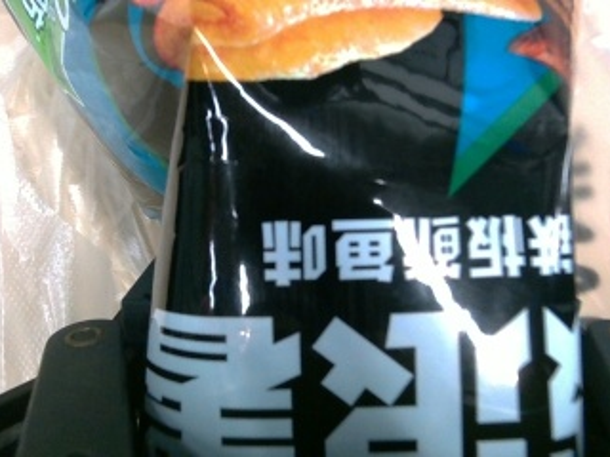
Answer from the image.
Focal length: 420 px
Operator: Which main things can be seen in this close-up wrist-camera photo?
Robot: Two shiny packets, dark gripper fingers, pale plastic
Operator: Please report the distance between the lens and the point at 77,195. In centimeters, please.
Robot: 15.4
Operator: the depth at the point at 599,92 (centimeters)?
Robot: 15.6
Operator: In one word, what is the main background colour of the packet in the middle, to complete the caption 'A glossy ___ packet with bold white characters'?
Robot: Black
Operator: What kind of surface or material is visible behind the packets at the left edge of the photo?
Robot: Pale, wrinkled, translucent plastic
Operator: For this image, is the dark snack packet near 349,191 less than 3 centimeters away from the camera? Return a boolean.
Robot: false
